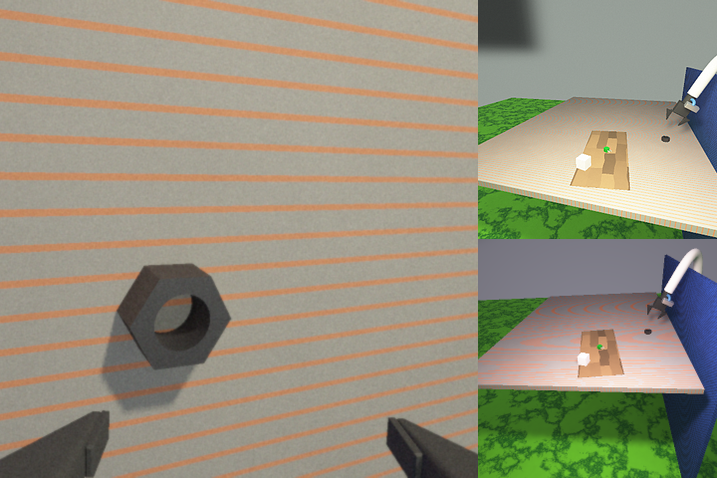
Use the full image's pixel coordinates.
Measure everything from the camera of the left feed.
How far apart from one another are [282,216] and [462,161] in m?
0.12

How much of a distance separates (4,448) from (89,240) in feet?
0.30

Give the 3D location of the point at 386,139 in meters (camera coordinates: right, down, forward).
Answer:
(0.074, -0.050, 0.268)

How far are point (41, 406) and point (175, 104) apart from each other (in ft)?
0.45

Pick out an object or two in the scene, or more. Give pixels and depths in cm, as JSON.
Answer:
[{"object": "nut", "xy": [191, 332], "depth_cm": 22.8}]

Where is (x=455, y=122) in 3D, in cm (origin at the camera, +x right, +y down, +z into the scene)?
(11.6, -6.3, 28.7)

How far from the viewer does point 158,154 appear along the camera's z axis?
214 millimetres

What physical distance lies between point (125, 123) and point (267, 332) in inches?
4.79

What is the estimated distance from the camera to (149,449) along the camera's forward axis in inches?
9.61

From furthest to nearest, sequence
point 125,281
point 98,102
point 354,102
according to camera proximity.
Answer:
point 354,102, point 125,281, point 98,102

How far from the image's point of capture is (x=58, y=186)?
198mm

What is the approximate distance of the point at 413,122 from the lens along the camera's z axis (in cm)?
27.3

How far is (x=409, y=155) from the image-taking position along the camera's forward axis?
0.28 m

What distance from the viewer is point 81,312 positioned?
0.21 metres

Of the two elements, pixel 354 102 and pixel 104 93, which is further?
pixel 354 102

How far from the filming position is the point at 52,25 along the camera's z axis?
0.18 meters

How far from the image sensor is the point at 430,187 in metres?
0.29

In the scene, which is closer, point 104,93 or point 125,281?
point 104,93
